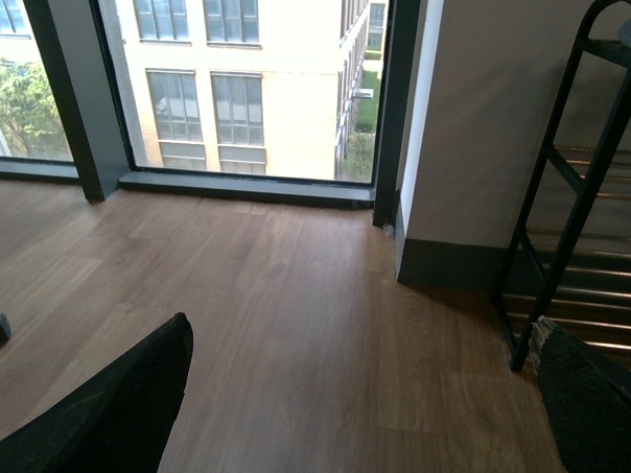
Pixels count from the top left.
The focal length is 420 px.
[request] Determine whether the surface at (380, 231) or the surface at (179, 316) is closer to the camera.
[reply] surface at (179, 316)
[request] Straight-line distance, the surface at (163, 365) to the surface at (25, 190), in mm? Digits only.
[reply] 1562
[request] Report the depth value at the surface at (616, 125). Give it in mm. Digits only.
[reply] 456
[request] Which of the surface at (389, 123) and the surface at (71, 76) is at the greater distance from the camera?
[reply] surface at (71, 76)
